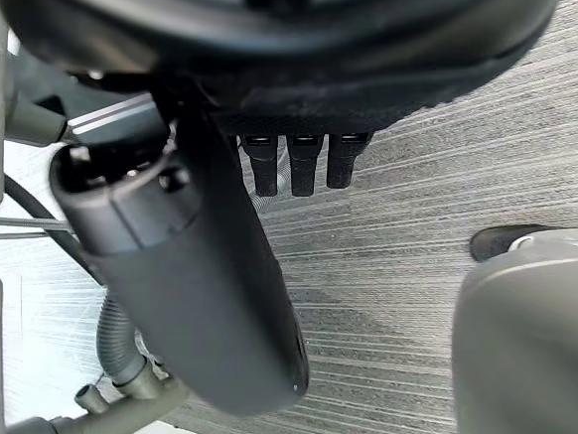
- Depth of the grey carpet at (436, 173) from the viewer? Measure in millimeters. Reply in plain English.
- The distance from the camera to the grey carpet at (436, 173) is 562 mm.
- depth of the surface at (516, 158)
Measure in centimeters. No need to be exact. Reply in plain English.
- The distance from the camera to the surface at (516, 158) is 50 cm.
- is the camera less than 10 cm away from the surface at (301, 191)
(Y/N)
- N.
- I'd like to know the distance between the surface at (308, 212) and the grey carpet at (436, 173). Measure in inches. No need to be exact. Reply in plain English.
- distance from the surface at (308, 212) to the grey carpet at (436, 173) is roughly 11 in
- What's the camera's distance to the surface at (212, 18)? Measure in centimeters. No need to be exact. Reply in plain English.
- The surface at (212, 18) lies at roughly 5 cm from the camera.
